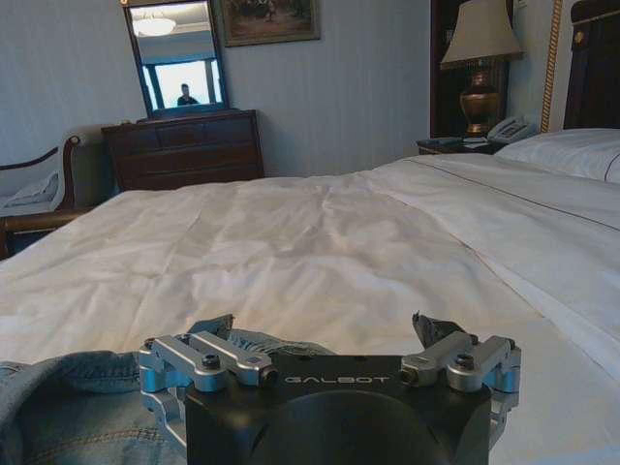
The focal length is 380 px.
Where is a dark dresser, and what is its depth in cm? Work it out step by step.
Location: (209, 147)
Edge pixels: (112, 160), (259, 142)
Apparent size = √((259 − 112)² + (160 − 142)²) = 148 px
Physical size ≈ 113.1 cm
Depth = focal length × physical size ÷ apparent size = 380 × 113.1 ÷ 148 = 290.4 cm
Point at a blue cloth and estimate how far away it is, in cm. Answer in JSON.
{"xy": [72, 411], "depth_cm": 40.0}
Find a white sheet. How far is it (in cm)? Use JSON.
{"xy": [324, 261], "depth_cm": 69.8}
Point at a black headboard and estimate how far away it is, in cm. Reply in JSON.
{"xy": [593, 104], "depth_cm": 162.4}
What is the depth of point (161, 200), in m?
1.350
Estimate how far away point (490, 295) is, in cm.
55.9
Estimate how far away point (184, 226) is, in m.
1.013
